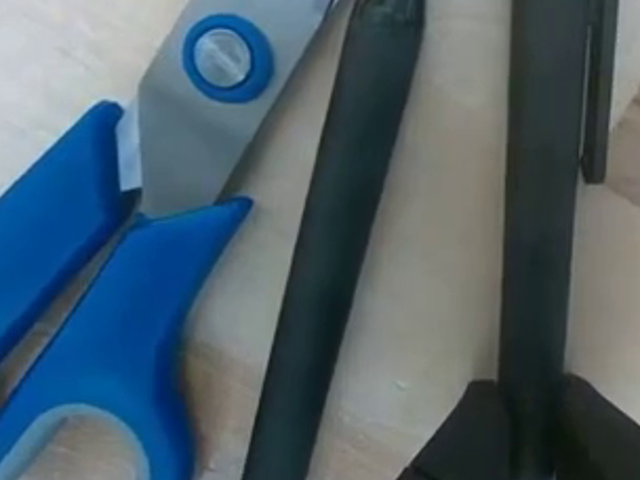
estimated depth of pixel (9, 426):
11.1 cm
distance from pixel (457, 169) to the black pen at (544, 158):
1.3 cm
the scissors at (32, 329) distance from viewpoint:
11.2 cm
